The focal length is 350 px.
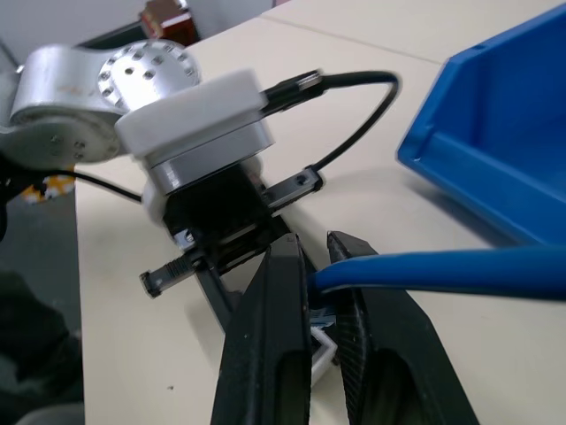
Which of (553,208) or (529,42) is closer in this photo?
(553,208)

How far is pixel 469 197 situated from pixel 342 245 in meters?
0.13

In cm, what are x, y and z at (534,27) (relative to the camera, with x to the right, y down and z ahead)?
(15.0, -10.8, 19.9)

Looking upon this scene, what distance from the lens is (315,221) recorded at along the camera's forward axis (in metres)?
0.24

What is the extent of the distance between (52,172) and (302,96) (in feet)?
0.53

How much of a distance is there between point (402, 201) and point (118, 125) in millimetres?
179

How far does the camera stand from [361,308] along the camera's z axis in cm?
6.5

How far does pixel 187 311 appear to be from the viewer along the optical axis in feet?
0.71

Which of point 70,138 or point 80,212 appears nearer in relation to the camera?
point 70,138

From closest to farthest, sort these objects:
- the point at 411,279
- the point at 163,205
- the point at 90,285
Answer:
the point at 411,279
the point at 163,205
the point at 90,285

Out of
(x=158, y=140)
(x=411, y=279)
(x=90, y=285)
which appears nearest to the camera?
(x=411, y=279)

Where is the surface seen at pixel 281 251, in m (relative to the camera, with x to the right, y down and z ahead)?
(0.001, 0.009, 0.083)

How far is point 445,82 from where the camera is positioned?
19.5 centimetres

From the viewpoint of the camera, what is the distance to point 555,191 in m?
0.15

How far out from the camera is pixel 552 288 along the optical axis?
0.04 meters

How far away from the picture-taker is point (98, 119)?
0.17 metres

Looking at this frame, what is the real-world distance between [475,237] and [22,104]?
247 mm

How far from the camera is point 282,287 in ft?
0.23

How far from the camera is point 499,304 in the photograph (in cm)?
17.2

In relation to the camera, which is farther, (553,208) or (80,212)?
(80,212)

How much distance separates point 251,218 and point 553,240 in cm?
13.3

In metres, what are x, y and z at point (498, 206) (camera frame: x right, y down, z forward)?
(0.108, -0.003, 0.168)
